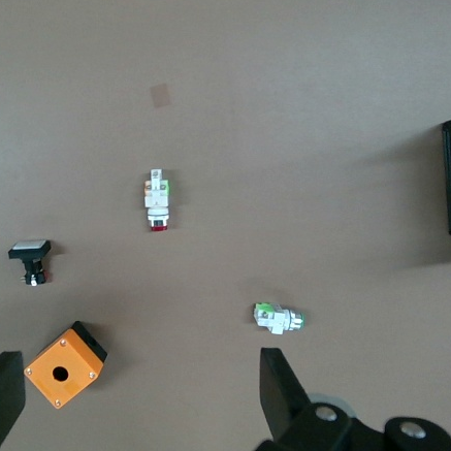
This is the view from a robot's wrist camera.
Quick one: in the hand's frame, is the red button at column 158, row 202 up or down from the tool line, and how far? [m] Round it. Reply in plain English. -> The TCP, moving up or down in gripper coordinates to center on the red button at column 158, row 202, needs to go 0.04 metres up.
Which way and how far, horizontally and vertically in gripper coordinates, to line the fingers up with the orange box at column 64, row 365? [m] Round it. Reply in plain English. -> To line the gripper up with the orange box at column 64, row 365 in its own frame, it should move 0.13 metres left and 0.18 metres down.
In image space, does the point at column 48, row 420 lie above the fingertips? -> No.
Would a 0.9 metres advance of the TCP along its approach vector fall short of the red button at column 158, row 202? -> no
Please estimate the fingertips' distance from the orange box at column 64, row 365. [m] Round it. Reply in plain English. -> From the fingertips, the distance to the orange box at column 64, row 365 comes to 0.41 metres.
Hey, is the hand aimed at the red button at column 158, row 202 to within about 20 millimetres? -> no
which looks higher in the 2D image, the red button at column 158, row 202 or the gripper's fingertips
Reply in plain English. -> In the 2D image, the red button at column 158, row 202 appears higher than the gripper's fingertips.
